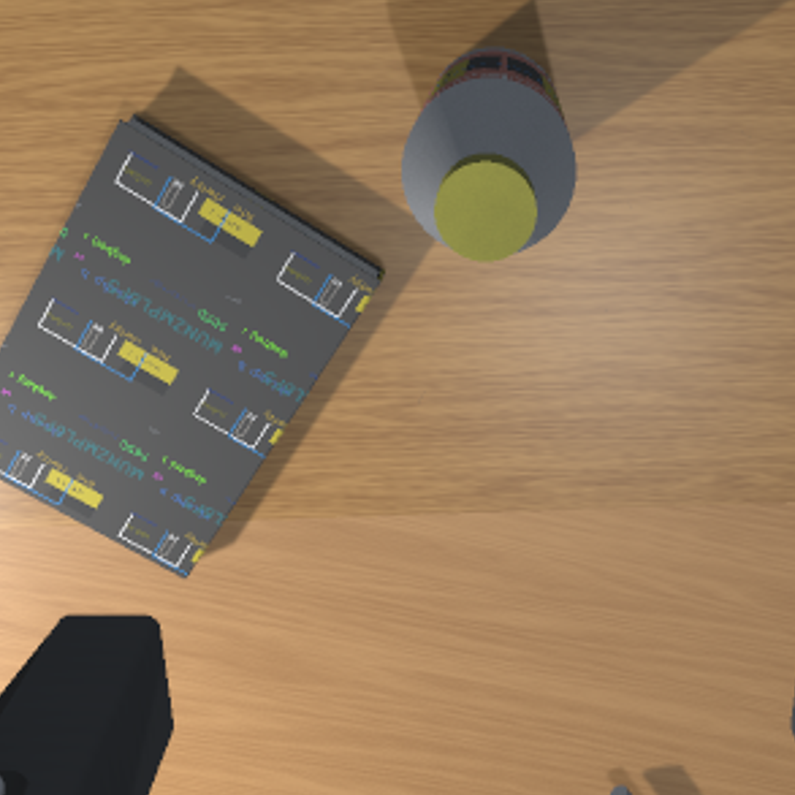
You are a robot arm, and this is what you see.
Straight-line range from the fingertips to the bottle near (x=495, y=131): 22.8 cm.
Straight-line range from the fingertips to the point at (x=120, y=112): 41.2 cm.
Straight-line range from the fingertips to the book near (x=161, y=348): 40.4 cm.
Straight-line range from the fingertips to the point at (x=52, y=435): 44.6 cm.
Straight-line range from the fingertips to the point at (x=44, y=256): 43.8 cm.
